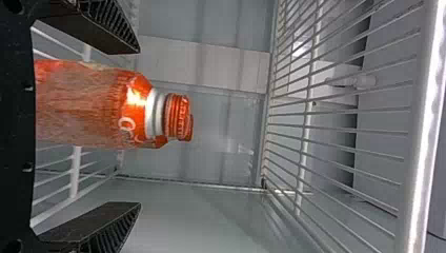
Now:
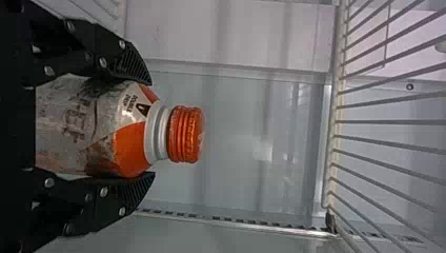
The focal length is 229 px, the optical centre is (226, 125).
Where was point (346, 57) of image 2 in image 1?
[275, 85]
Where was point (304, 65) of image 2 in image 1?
[251, 89]
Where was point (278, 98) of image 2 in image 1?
[235, 108]
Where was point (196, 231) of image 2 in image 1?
[183, 188]
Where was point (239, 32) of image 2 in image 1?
[211, 66]
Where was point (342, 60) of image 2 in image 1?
[273, 87]
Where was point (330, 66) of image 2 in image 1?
[266, 90]
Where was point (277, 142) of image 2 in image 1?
[234, 136]
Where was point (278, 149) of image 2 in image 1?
[234, 140]
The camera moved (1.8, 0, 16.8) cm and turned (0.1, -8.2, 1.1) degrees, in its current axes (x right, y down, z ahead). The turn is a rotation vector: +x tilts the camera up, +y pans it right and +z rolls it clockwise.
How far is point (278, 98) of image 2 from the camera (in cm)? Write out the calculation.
Same point in image 1: (235, 108)
Lens distortion: small
Without the rotation = (235, 108) rotated by (-0.1, 8.2, -1.1) degrees = (268, 108)
Disparity in x = 268 − 278 = -10 px
Pixels from centre = 268 − 226 = 42 px
Depth = (focal length × move right − pixels from centre × move ahead) / disparity = (229 × 1.8 − 42 × 16.8) / (-10) = (412.2 − 705.6) / (-10) = -293.4 / (-10) = 29.3 cm
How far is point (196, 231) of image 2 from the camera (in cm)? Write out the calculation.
Same point in image 1: (183, 188)
Lens distortion: small
Without the rotation = (183, 188) rotated by (-0.1, 8.2, -1.1) degrees = (217, 188)
Disparity in y = 188 − 231 = -43 px
Pixels from centre = 188 − 125 = 63 px
Depth = (focal length × move down − pixels from centre × move ahead) / disparity = (229 × 0 − 63 × 16.8) / (-43) = (0 − 1058.4) / (-43) = -1058.4 / (-43) = 24.6 cm
